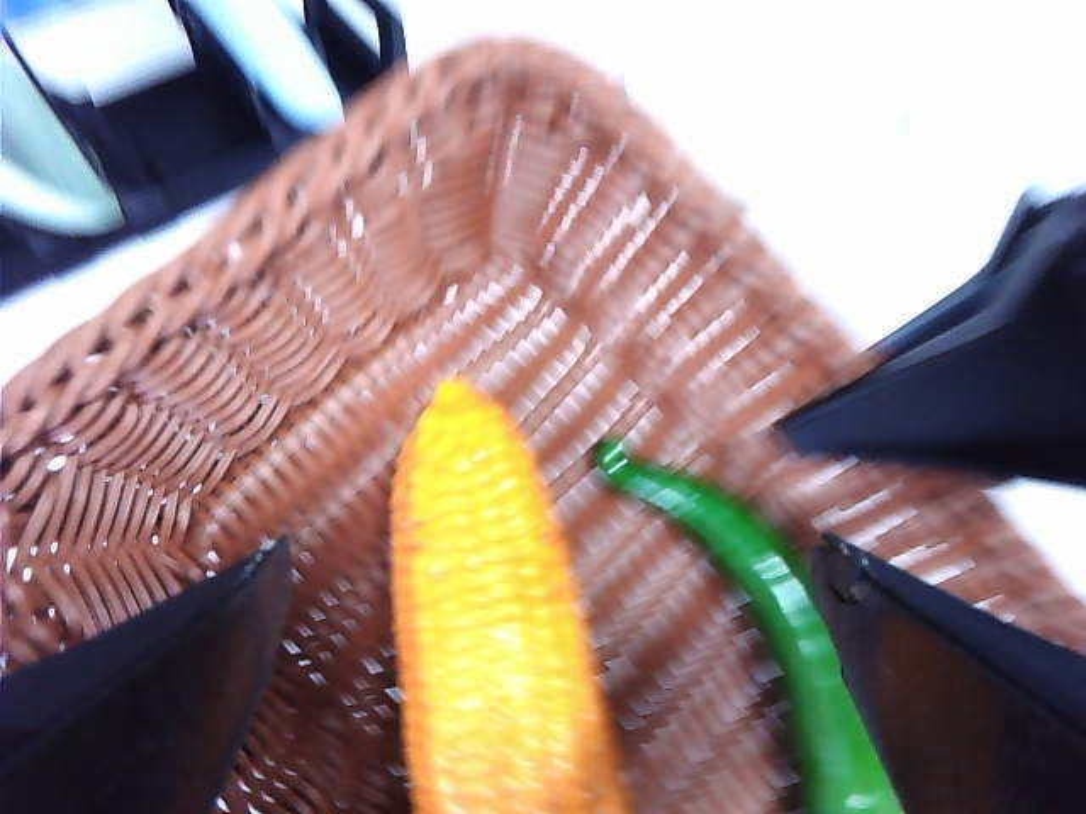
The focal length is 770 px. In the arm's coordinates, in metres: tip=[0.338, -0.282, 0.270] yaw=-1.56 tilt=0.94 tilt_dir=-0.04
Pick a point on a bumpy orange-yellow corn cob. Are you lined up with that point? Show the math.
Bumpy orange-yellow corn cob: at (506, 724)
Going straight down, the gripper lands at: (540, 672)
Gap right in the picture ≈ -0.008 m
Gap up in the picture ≈ -0.013 m
Picture right, in the arm's axes = (cos(yaw), sin(yaw)) = (cos(-1.56), sin(-1.56)) = (0.011, -1.000)
Picture up, in the arm's axes = (-sin(yaw), cos(yaw)) = (1.000, 0.011)
Move = gap right × picture right + gap up × picture up = -0.008 × (0.011, -1.000) + (-0.013) × (1.000, 0.011) = (-0.013, 0.008) m
New position = tip + move = (0.338, -0.282) + (-0.013, 0.008) = (0.325, -0.274) m
Distance to move = √((-0.013)² + 0.008²) = 0.015 m
Lined up (within 0.02 m)? 0.015 < 0.02, so yes
